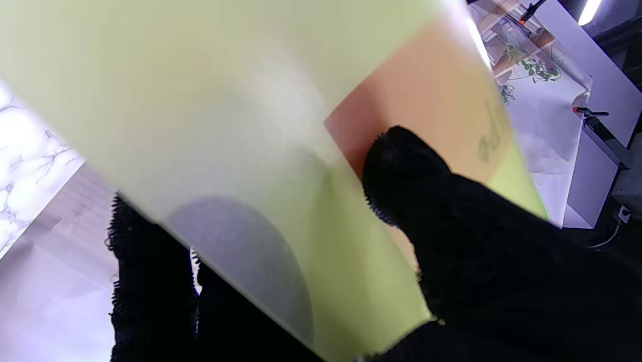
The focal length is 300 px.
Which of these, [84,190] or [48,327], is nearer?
[48,327]

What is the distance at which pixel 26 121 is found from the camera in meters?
0.268

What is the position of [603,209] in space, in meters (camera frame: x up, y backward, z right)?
(-0.176, -1.892, 1.740)

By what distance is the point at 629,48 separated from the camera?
8.232ft

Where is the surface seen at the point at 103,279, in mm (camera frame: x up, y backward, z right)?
(-155, -456, -344)

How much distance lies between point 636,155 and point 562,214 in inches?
58.56

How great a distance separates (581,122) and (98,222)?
1.470 meters

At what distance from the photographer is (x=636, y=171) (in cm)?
180.5

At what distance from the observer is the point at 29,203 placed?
35.0 centimetres

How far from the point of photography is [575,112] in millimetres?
1114

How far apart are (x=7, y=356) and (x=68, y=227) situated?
180mm

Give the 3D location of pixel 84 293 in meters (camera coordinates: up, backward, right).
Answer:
(-0.170, -0.434, -0.358)

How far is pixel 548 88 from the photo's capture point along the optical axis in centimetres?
108.8

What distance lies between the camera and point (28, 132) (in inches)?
10.99

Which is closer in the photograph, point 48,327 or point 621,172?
point 48,327

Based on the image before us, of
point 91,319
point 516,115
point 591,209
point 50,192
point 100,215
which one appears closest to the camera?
point 50,192

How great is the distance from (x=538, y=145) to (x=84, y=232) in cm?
120.8

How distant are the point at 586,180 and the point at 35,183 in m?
2.447

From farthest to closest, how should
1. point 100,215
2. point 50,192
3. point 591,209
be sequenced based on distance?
point 591,209
point 100,215
point 50,192

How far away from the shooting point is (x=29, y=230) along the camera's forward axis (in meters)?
0.410

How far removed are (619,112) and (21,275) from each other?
2.803 meters

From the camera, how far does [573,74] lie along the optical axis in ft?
3.758

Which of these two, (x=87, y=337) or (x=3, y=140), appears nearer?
(x=3, y=140)
